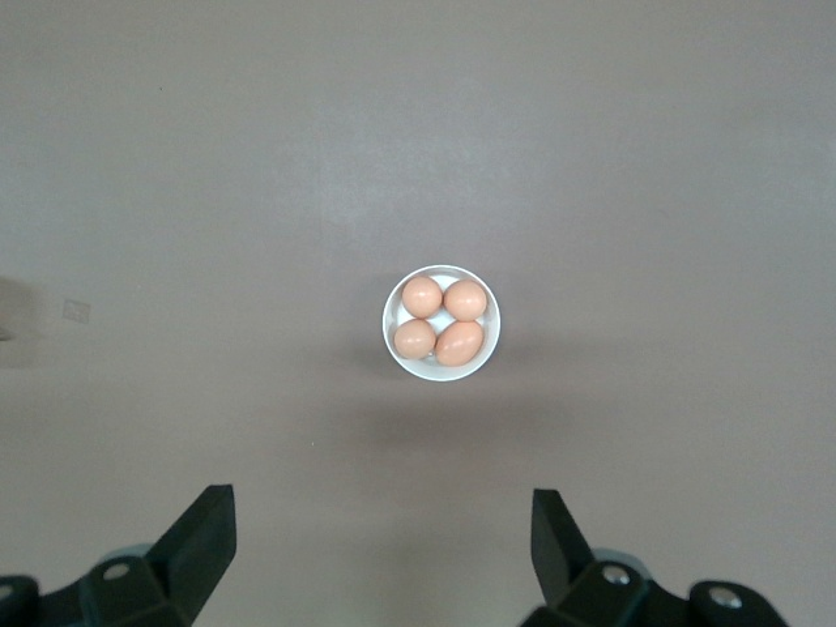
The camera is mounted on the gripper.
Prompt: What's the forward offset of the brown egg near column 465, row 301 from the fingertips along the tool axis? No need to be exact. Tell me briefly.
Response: Approx. 34 centimeters.

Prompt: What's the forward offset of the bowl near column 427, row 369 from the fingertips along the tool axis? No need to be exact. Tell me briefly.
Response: Approx. 36 centimeters.

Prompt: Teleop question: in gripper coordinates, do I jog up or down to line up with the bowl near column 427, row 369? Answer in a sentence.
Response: In the gripper's own frame, the vertical direction toward the bowl near column 427, row 369 is down.

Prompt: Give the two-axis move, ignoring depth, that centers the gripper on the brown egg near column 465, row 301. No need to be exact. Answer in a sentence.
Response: The move is 6 centimeters to the right and 3 centimeters up.

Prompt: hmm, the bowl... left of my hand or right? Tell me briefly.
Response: Should be right.

